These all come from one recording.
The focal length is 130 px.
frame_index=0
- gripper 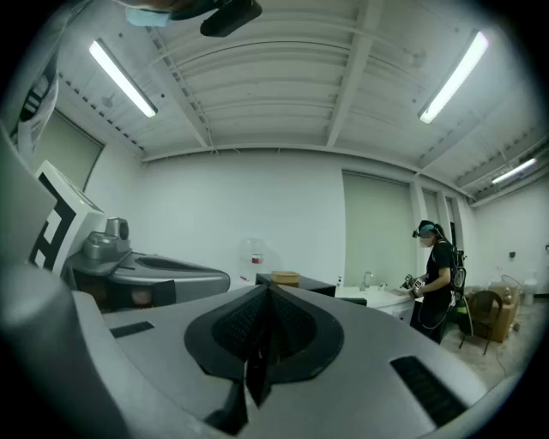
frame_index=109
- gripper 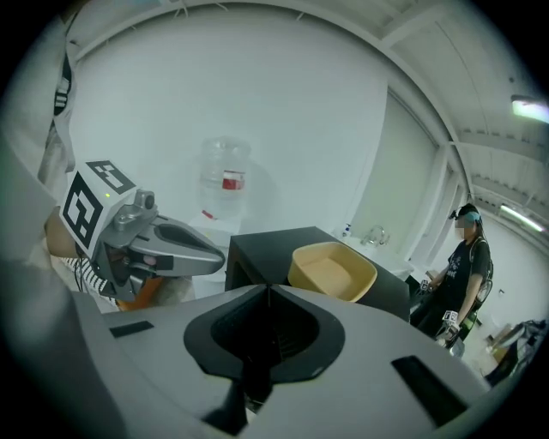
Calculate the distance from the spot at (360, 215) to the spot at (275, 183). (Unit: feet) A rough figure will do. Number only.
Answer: 3
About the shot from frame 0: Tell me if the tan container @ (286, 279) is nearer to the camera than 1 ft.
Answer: no
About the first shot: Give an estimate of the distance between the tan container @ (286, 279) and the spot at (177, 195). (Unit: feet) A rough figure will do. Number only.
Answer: 7
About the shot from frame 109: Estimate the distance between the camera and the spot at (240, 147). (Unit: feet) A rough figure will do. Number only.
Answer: 2
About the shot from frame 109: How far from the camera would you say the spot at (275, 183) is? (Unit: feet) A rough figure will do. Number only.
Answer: 3
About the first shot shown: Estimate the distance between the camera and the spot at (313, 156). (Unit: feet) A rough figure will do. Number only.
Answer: 6
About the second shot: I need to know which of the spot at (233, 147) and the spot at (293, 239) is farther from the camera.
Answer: spot at (233, 147)
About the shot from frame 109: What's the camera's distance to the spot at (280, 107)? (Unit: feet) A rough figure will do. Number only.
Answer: 2
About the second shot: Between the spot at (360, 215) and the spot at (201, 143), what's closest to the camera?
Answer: spot at (201, 143)
